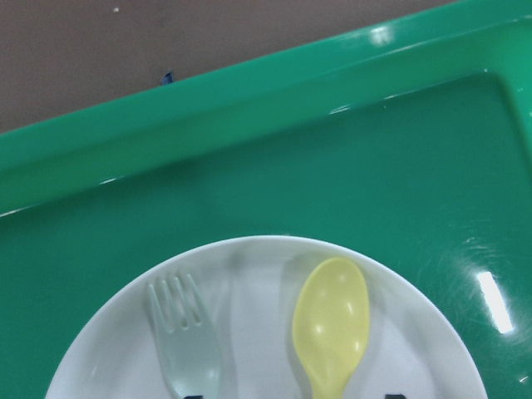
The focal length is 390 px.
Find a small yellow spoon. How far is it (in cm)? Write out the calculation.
Pixel: (331, 313)
Edges: (292, 328), (368, 328)
Span in pixels = 368 − 292 = 76 px
True span ≈ 3.2 cm
Depth = focal length × true span ÷ span in pixels = 390 × 3.2 ÷ 76 = 16.4 cm
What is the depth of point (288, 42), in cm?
18.4
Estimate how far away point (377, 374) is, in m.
0.17
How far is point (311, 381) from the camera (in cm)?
16.6
